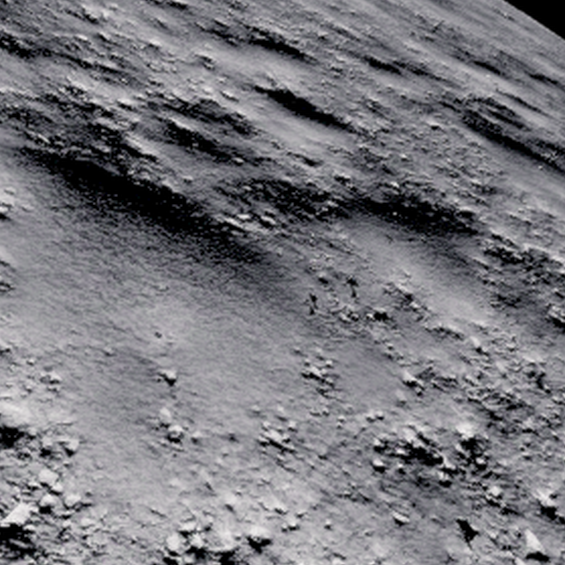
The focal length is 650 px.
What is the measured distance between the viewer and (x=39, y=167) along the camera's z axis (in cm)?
267

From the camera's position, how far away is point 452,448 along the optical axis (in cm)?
252

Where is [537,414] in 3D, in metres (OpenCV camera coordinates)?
(1.10, 0.53, 2.90)

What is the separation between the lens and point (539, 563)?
230 centimetres

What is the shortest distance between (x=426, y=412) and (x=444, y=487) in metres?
0.31

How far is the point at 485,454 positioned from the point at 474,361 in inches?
20.3

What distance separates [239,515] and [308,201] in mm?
1833

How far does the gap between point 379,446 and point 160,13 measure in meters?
3.59

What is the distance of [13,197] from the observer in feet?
8.09

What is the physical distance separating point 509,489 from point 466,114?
4.21 meters

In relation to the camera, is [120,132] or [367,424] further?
[120,132]

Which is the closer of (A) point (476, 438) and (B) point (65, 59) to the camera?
(A) point (476, 438)

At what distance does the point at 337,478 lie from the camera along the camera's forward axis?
219 centimetres

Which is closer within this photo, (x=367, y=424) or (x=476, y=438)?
(x=367, y=424)

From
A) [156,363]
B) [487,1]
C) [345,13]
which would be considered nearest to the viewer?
[156,363]

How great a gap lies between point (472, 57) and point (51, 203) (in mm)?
7040

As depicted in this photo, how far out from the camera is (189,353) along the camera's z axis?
229cm

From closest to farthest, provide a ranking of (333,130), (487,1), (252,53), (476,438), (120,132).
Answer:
(476,438), (120,132), (333,130), (252,53), (487,1)

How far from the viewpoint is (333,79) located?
5.05 meters

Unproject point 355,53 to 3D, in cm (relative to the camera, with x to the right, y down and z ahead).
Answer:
(70, -219, 587)

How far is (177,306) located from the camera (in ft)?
7.97

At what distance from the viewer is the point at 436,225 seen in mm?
3849

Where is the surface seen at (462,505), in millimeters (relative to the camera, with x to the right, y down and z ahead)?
(609, 714, 2341)
